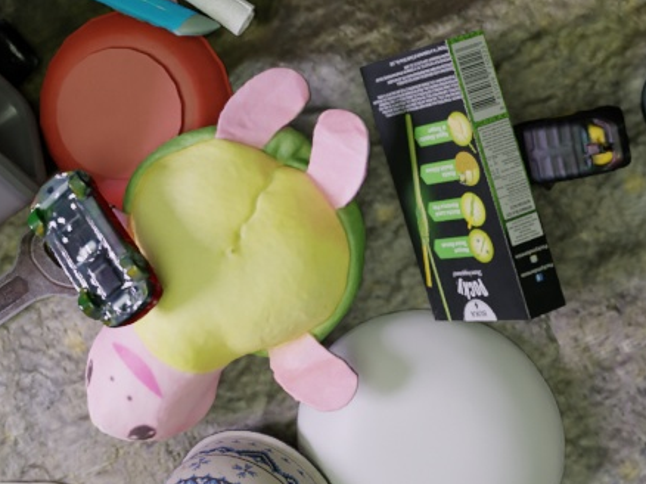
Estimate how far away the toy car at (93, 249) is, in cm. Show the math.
Opposite edges: (43, 185), (137, 320)
Real size ~ 8.9 cm
Apparent size = sqrt((137 - 43)**2 + (320 - 185)**2) = 165 px
Focal length ~ 1350 px
Depth = focal length * real size / apparent size = 1350 * 8.9 / 165 = 72.8 cm
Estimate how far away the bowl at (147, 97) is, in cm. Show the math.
Opposite edges: (57, 166), (204, 37)
Real size ~ 11.6 cm
Apparent size = sqrt((204 - 57)**2 + (166 - 37)**2) = 196 px
Depth = focal length * real size / apparent size = 1350 * 11.6 / 196 = 79.9 cm
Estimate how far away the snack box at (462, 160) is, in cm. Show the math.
Opposite edges: (422, 49), (503, 321)
Real size ~ 15.2 cm
Apparent size = sqrt((503 - 422)**2 + (321 - 49)**2) = 284 px
Depth = focal length * real size / apparent size = 1350 * 15.2 / 284 = 72.3 cm
